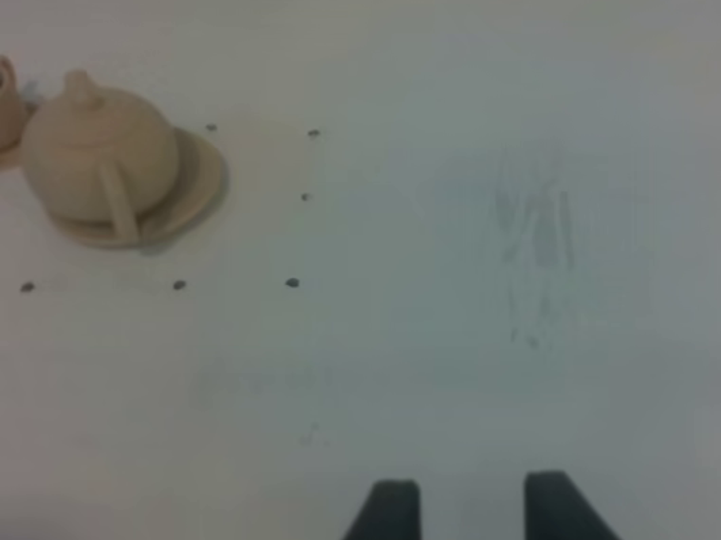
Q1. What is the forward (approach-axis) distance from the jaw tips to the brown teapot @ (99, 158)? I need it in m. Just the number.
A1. 0.357

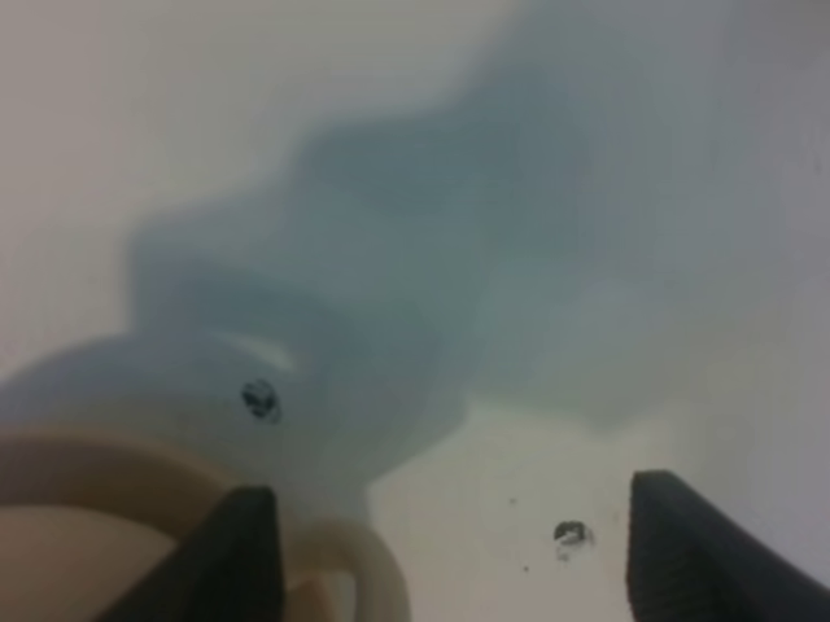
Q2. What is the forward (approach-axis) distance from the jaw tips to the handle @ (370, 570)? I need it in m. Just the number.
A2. 0.030

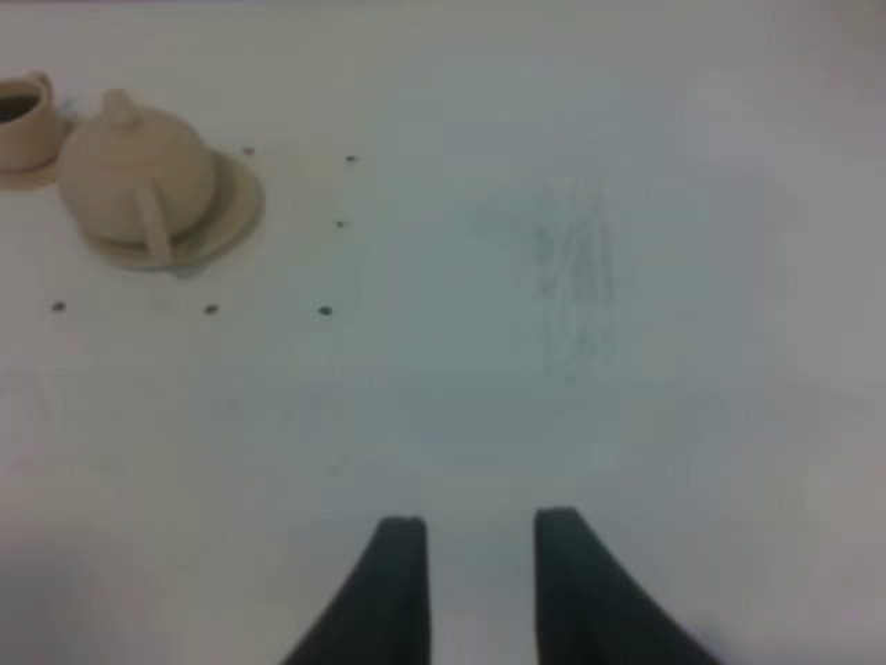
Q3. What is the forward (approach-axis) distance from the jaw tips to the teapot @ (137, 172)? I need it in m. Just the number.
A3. 0.365

